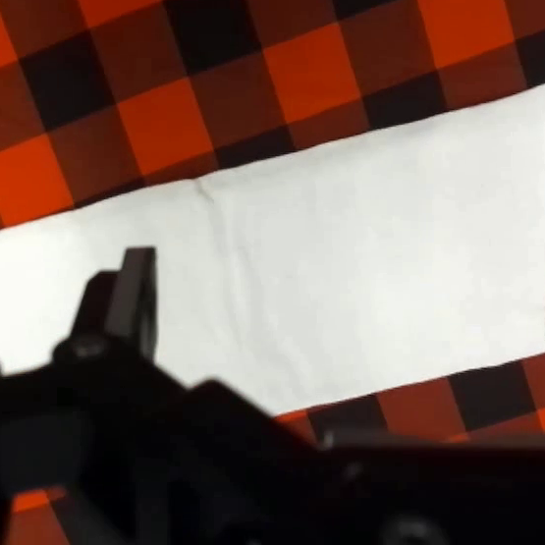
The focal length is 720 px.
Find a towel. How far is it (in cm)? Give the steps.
Pixel: (355, 253)
Edge pixels: (231, 170), (289, 409)
Size in pixels = sqrt((289 - 231)^2 + (409 - 170)^2) = 246 px
True size: about 14.1 cm
Distance from the camera = focal length * true size / size in pixels = 720 * 14.1 / 246 = 41.3 cm
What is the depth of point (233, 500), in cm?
8.2
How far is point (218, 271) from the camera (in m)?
0.39
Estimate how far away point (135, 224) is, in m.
0.39
